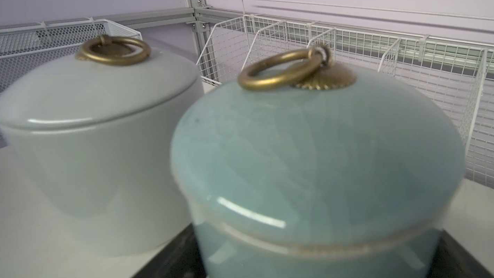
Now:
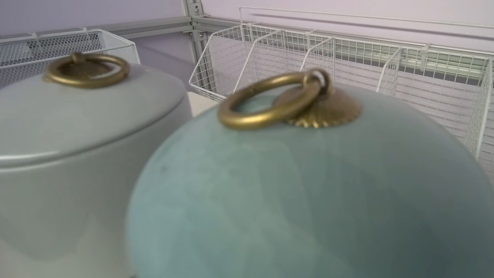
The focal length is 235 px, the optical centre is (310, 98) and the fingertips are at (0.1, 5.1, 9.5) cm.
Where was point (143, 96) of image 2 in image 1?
[162, 74]
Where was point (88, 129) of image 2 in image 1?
[119, 100]
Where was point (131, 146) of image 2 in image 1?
[155, 117]
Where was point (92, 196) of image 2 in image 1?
[123, 159]
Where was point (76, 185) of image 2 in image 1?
[109, 148]
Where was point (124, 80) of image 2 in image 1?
[146, 59]
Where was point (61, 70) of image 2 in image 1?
[92, 49]
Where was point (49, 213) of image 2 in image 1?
[86, 172]
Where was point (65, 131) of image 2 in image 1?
[100, 101]
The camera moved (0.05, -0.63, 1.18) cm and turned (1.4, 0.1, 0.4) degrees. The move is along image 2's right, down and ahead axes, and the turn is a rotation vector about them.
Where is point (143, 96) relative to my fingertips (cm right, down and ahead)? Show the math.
In image 1: (162, 74)
Lens distortion: small
Without the rotation = (162, 74) rotated by (-1.4, -0.1, -0.4) degrees = (162, 81)
Disparity in x = 162 − 143 = 19 px
Pixels from centre = 162 − 310 = -148 px
Depth = (focal length × move right − pixels from centre × move ahead) ÷ disparity = (235 × 0.05 − (-148) × 1.18) ÷ 19 = (11.75 − (-174.64)) ÷ 19 = 186.39 ÷ 19 = 9.8 cm
Right of the camera = (x − centre x) × depth ÷ focal length = (143 − 310) × 9.8 ÷ 235 = -7.0 cm
Down from the camera = (y − centre y) × depth ÷ focal length = (96 − 98) × 9.8 ÷ 235 = -0.1 cm
From the fingertips = (right, down, depth) − fingertips = (-7.0, -0.1, 9.8) − (0.1, 5.1, 9.5) = (-7.1, -5.2, 0.3) cm
Between the fingers? no
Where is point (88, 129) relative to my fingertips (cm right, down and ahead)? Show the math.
In image 1: (119, 100)
Lens distortion: small
Without the rotation = (119, 100) rotated by (-1.4, -0.1, -0.4) degrees = (118, 107)
Disparity in x = 118 − 88 = 30 px
Pixels from centre = 118 − 310 = -192 px
Depth = (focal length × move right − pixels from centre × move ahead) ÷ disparity = (235 × 0.05 − (-192) × 1.18) ÷ 30 = (11.75 − (-226.56)) ÷ 30 = 238.31 ÷ 30 = 7.9 cm
Right of the camera = (x − centre x) × depth ÷ focal length = (88 − 310) × 7.9 ÷ 235 = -7.5 cm
Down from the camera = (y − centre y) × depth ÷ focal length = (129 − 98) × 7.9 ÷ 235 = 1.0 cm
From the fingertips = (right, down, depth) − fingertips = (-7.5, 1.0, 7.9) − (0.1, 5.1, 9.5) = (-7.6, -4.1, -1.6) cm
Between the fingers? no
